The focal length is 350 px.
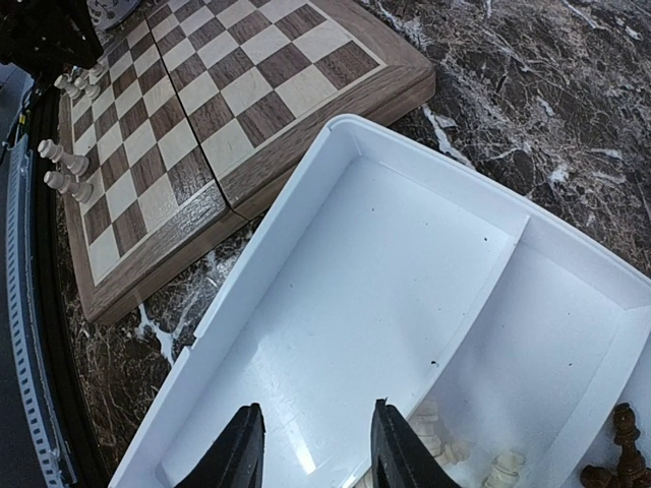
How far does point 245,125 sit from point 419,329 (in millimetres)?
153

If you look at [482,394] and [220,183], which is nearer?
[482,394]

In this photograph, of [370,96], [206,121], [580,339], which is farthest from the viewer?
[206,121]

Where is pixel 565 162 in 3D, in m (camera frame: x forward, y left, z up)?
(0.161, -0.143, 0.047)

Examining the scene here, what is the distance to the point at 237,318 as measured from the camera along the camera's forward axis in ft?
0.600

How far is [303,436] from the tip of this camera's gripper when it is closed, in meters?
0.092

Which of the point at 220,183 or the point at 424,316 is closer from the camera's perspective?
the point at 424,316

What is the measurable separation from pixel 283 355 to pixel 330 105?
0.142 meters

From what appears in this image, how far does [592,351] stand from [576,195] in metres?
0.085

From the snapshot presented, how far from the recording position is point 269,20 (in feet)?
0.727

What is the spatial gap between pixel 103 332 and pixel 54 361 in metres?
0.085

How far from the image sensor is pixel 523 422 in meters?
0.137

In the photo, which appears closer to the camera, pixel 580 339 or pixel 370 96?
pixel 580 339

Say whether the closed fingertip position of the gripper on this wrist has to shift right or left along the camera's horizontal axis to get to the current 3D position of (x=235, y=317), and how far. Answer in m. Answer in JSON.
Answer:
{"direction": "left", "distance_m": 0.043}

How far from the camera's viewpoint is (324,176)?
18.3 centimetres

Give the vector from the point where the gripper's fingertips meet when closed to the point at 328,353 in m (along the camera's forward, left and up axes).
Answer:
(0.083, -0.006, -0.005)

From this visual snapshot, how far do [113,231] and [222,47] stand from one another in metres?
0.158

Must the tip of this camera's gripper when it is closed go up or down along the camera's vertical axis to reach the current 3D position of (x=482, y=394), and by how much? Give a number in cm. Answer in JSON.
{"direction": "down", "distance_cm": 2.2}

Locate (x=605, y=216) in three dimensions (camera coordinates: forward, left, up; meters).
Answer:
(0.148, -0.162, 0.016)

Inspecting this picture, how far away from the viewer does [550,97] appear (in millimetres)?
171

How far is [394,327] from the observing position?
169 mm

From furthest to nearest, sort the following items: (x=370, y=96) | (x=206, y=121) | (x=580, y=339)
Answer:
(x=206, y=121) → (x=370, y=96) → (x=580, y=339)

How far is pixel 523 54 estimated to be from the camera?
182 millimetres

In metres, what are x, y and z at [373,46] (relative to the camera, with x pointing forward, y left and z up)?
(0.188, -0.035, 0.121)

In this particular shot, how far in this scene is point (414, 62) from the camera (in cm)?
17.7

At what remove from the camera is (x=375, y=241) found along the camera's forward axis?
18.3 cm

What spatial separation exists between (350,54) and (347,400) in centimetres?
19.8
